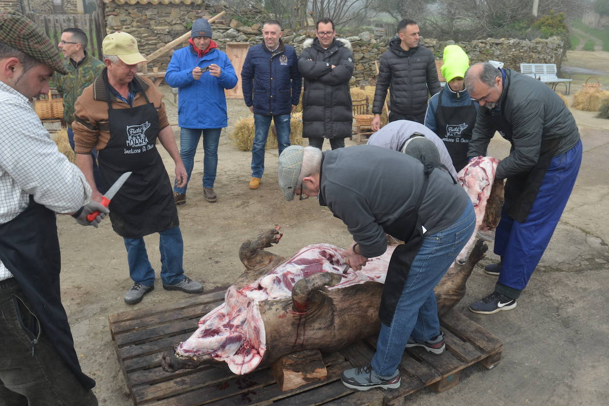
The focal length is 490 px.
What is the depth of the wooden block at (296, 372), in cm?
298.4
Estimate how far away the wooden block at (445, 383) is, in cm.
319.5
